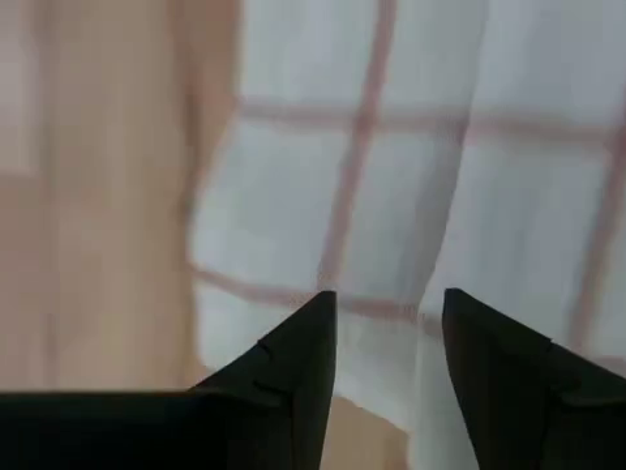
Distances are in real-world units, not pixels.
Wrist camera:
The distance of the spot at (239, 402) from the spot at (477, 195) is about 122 mm.
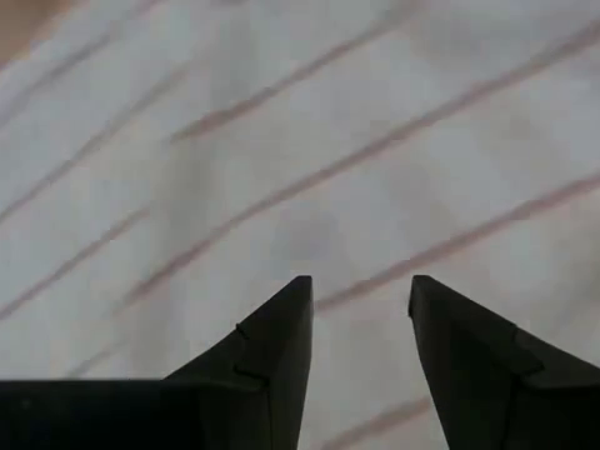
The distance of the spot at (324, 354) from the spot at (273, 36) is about 192 mm.
